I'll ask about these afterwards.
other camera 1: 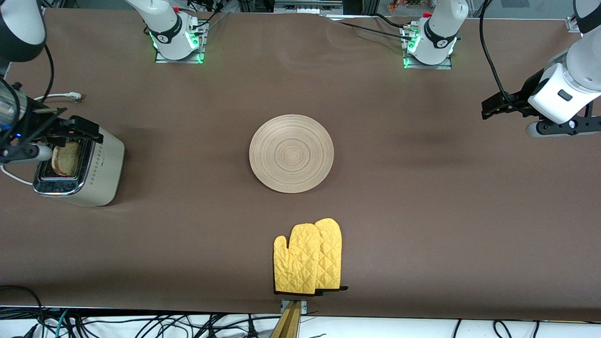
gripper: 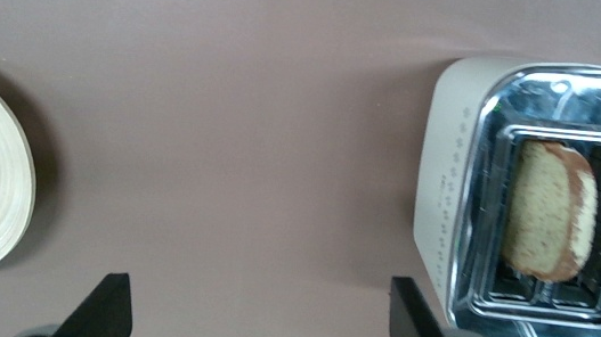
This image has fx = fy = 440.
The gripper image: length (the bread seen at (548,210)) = 10.2 centimetres
